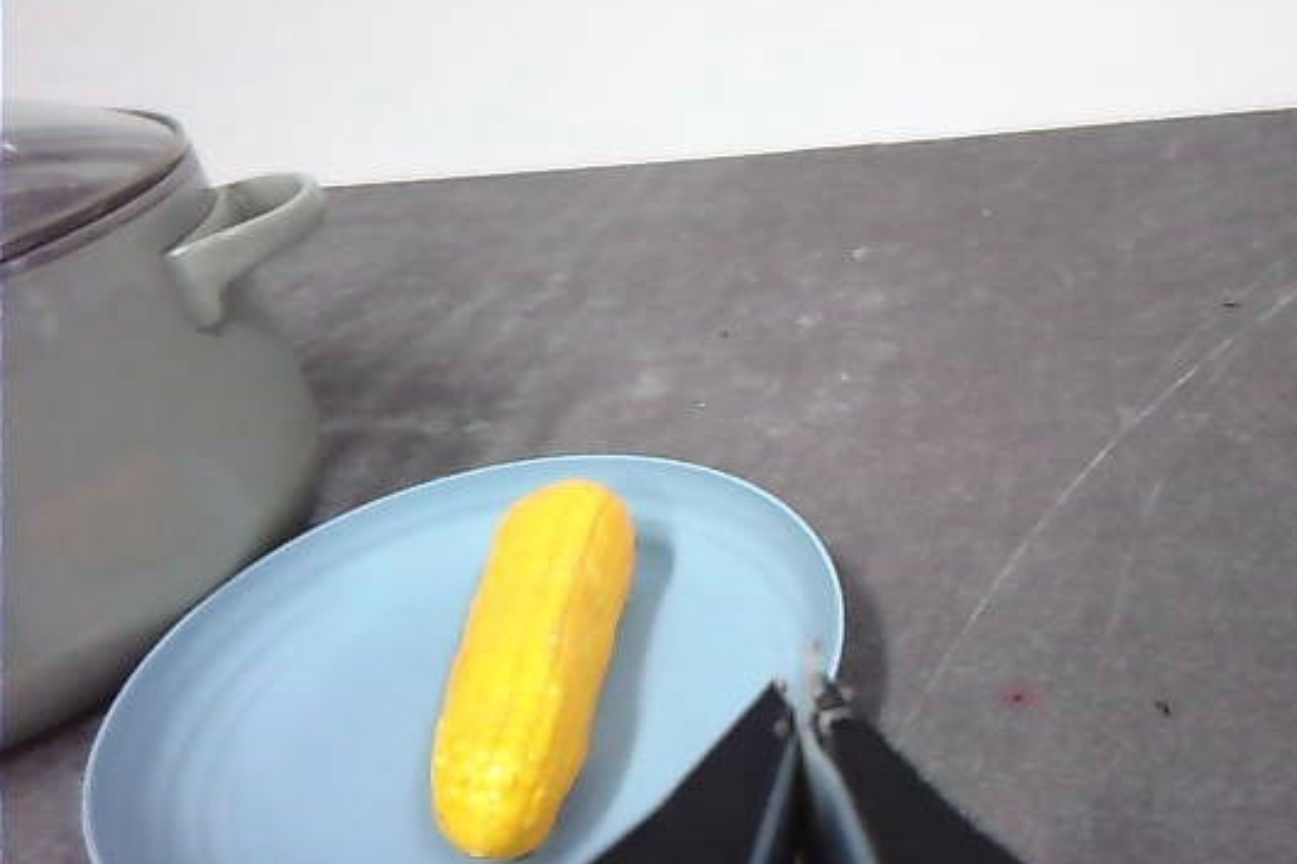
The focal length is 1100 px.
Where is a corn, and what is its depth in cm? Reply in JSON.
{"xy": [529, 666], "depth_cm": 27.4}
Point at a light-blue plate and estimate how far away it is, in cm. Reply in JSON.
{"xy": [258, 767], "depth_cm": 30.4}
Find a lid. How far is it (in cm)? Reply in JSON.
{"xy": [116, 143], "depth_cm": 38.8}
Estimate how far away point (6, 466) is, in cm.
28.4
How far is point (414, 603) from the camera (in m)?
0.358
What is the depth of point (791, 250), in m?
0.598
